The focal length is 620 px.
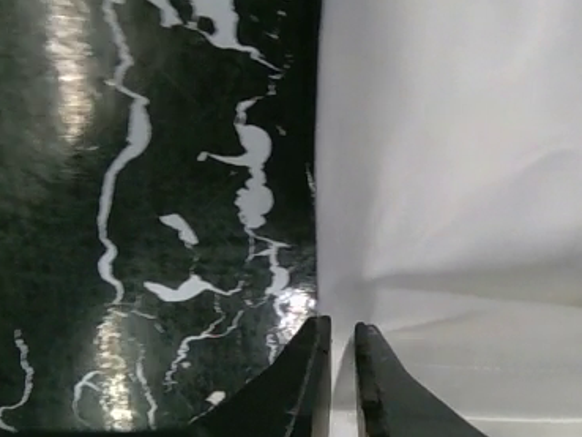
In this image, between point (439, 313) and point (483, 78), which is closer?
point (483, 78)

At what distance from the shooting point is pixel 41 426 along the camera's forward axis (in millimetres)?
200

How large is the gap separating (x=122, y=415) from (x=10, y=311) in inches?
2.09

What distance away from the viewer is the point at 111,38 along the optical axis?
0.127 metres

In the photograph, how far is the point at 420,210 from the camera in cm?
15.6

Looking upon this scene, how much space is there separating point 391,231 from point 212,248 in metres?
0.046

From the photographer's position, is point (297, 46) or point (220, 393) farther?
point (220, 393)

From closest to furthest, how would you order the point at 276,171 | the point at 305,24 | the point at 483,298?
the point at 305,24 < the point at 276,171 < the point at 483,298

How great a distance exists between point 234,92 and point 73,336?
0.088m

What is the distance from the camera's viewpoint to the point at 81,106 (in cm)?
13.5

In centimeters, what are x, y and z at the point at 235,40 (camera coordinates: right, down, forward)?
(-1.1, -3.6, 12.8)

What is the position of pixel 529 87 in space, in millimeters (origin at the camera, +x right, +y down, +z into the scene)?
(55, -30, 138)

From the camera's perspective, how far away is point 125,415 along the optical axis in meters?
0.200

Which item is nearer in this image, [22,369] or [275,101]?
[275,101]

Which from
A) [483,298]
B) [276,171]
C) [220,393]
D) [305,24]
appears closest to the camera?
[305,24]

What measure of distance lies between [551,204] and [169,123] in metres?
0.097

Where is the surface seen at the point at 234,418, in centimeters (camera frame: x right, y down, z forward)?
(-0.8, 2.8, 8.5)

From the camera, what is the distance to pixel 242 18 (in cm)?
12.6

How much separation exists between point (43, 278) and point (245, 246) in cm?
5.2

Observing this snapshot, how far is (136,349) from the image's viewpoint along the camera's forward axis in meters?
0.181

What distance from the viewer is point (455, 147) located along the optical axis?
14.6cm

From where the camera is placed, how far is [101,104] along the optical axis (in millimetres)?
135

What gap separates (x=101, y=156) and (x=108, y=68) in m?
0.021
